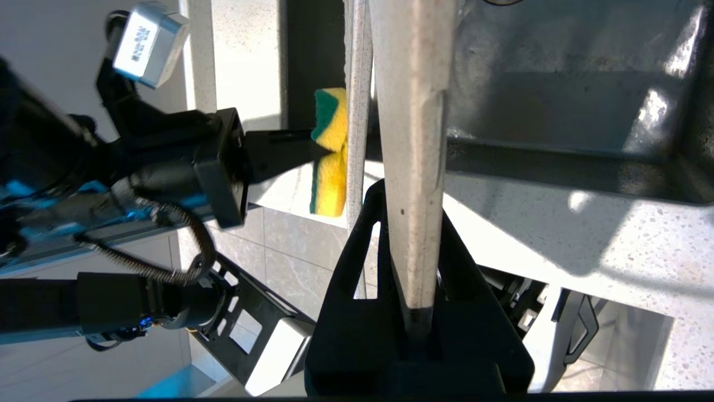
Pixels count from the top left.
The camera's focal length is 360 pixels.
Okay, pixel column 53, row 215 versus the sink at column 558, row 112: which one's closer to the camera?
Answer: Pixel column 53, row 215.
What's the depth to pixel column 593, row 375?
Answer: 108.7 centimetres.
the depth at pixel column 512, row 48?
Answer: 52.9 centimetres.
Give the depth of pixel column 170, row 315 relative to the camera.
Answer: 55.4 centimetres.
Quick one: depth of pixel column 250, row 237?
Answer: 207.7 centimetres.
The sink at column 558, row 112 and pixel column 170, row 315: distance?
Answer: 65.2 centimetres.
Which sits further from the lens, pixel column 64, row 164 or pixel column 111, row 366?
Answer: Pixel column 111, row 366.
